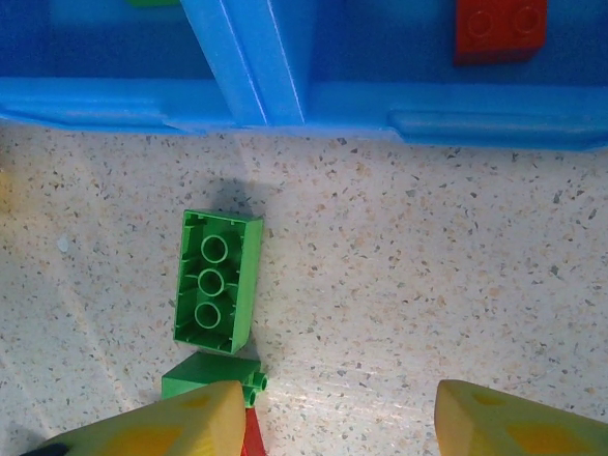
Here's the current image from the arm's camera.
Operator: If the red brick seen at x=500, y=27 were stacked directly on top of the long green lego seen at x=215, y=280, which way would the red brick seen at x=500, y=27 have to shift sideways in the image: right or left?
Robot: left
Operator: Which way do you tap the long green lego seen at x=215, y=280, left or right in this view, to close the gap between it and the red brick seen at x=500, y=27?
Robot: right
